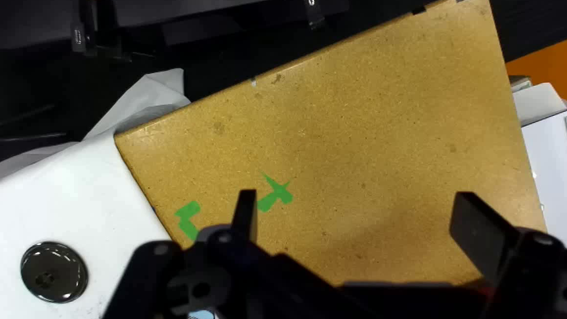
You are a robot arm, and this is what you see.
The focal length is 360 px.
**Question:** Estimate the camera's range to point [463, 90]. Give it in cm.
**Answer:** 54.1 cm

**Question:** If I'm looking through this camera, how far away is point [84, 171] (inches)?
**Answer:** 23.6 in

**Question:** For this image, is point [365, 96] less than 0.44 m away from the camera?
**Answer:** no

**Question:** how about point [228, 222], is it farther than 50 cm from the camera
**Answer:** yes

